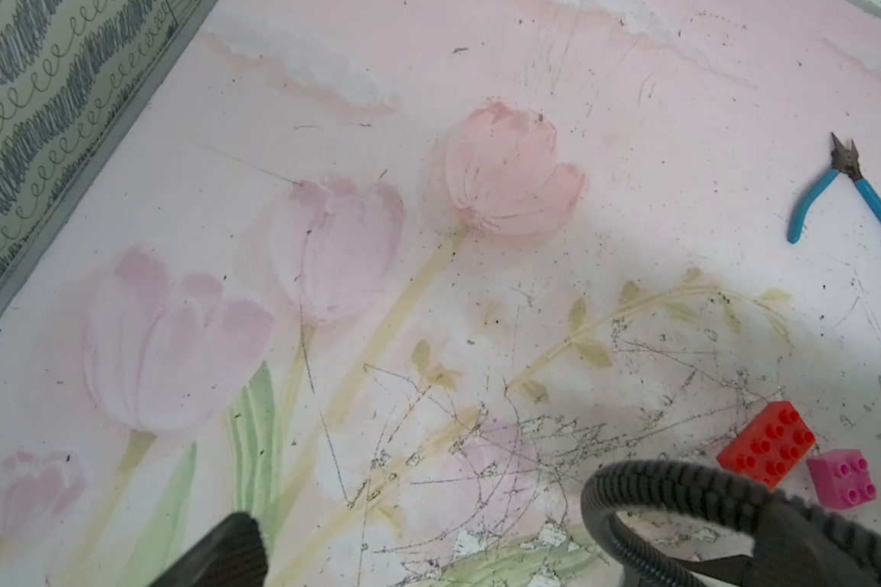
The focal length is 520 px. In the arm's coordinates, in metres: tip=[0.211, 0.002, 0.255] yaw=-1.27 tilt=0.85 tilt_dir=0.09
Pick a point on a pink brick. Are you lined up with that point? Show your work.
Pink brick: pixel (839, 470)
Spot straight below the gripper: (419, 479)
Offset right in the picture: about 0.285 m
Offset up in the picture: about 0.003 m
Picture right, in the arm's axes = (cos(yaw), sin(yaw)) = (cos(-1.27), sin(-1.27)) = (0.296, -0.955)
Picture up, in the arm's axes = (-sin(yaw), cos(yaw)) = (0.955, 0.296)
Move = offset right * picture right + offset up * picture up = 0.285 * (0.296, -0.955) + 0.003 * (0.955, 0.296) = (0.087, -0.271) m
Target = tip + move = (0.211, 0.002) + (0.087, -0.271) = (0.298, -0.269) m
Distance to move = sqrt(0.087^2 + (-0.271)^2) = 0.285 m
Lined up (within 0.02 m)? 0.285 >= 0.02, so no
